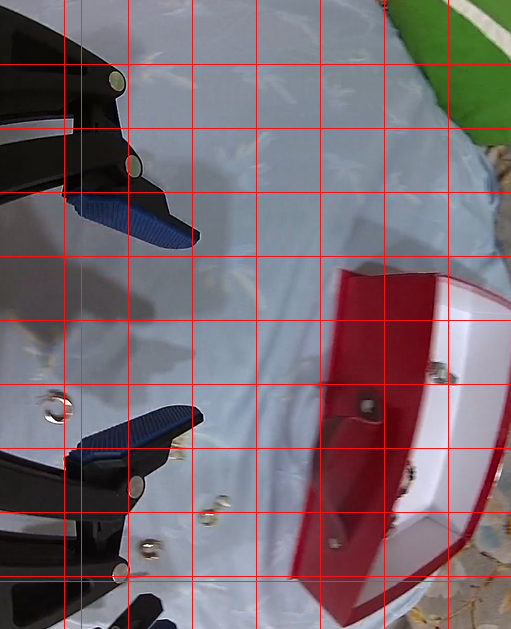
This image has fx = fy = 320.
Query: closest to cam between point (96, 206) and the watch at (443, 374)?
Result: point (96, 206)
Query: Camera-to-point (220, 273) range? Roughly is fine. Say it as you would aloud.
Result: twenty centimetres
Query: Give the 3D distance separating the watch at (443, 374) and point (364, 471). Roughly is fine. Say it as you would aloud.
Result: eighteen centimetres
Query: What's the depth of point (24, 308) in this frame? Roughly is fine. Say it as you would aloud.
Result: fourteen centimetres
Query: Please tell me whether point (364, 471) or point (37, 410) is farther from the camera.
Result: point (364, 471)
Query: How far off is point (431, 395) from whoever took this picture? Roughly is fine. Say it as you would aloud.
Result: thirty-two centimetres
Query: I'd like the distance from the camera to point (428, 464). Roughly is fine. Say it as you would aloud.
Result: thirty-three centimetres
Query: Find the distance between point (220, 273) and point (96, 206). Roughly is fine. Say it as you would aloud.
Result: thirteen centimetres
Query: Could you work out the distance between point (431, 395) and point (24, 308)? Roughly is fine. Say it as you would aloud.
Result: thirty-nine centimetres
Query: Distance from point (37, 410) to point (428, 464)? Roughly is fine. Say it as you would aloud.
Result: forty-two centimetres
